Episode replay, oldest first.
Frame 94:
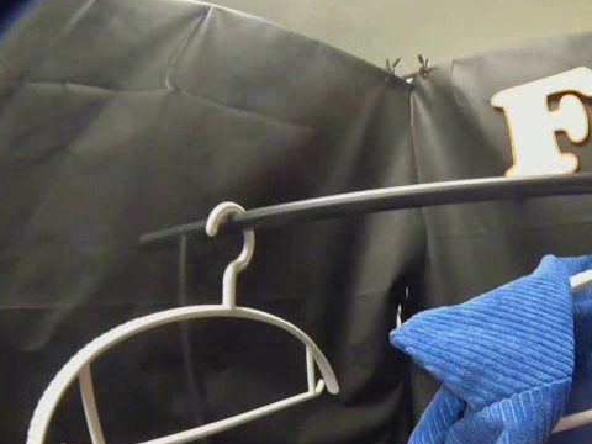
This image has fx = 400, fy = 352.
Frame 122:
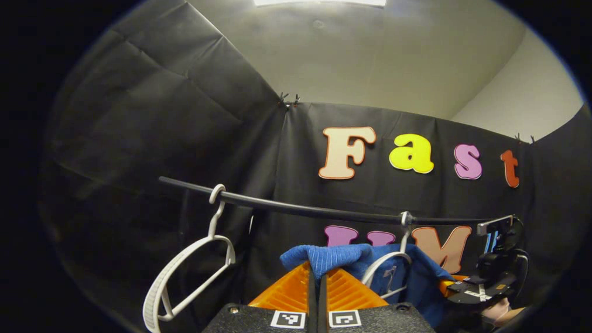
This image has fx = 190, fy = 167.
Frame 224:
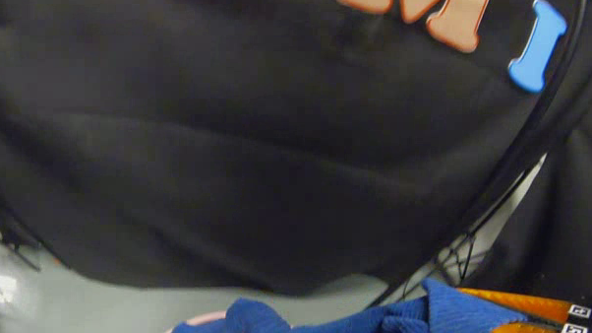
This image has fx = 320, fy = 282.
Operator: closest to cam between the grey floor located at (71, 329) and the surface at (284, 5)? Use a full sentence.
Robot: Of the two, the grey floor located at (71, 329) and the surface at (284, 5), the one nearest the camera is the surface at (284, 5).
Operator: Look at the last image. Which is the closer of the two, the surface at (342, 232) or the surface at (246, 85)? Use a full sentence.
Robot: Looking at the surface at (342, 232) and the surface at (246, 85), what sits nearer the lens is the surface at (246, 85).
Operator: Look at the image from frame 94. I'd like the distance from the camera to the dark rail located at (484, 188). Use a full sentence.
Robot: The camera sees the dark rail located at (484, 188) at a depth of 23.4 cm.
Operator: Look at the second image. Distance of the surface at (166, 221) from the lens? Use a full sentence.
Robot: The surface at (166, 221) appears at a camera distance of 43.9 cm.
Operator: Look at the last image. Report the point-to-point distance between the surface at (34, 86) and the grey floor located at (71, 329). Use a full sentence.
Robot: The direct distance between the surface at (34, 86) and the grey floor located at (71, 329) works out to 64.1 cm.
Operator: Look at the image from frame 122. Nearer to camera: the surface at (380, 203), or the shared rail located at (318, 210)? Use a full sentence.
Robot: In the depth comparison of the surface at (380, 203) and the shared rail located at (318, 210), the closer one is the shared rail located at (318, 210).
